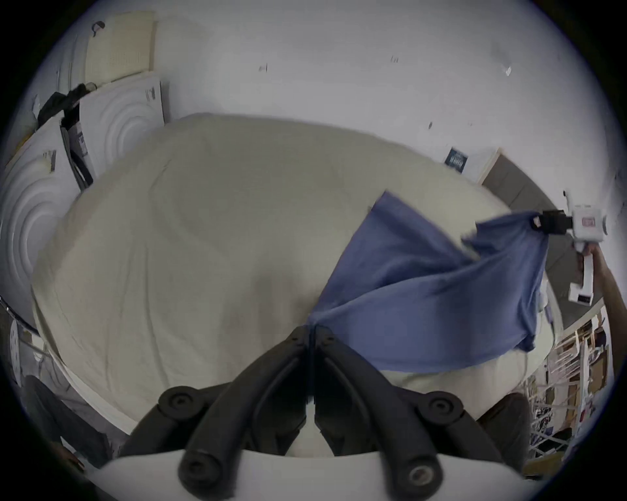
- 3D distance between pixel (359, 172) and pixel (184, 262) (m): 0.459
- pixel (187, 347) depth (from camera) (m): 0.158
- depth reading for pixel (359, 172) (m): 0.468
